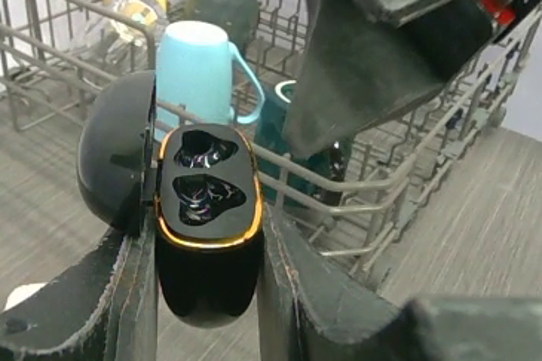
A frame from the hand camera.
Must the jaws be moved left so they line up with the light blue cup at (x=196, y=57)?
Yes
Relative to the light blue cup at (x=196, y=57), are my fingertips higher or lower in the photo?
Lower
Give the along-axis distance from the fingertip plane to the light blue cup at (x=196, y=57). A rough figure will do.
Roughly 0.32 meters
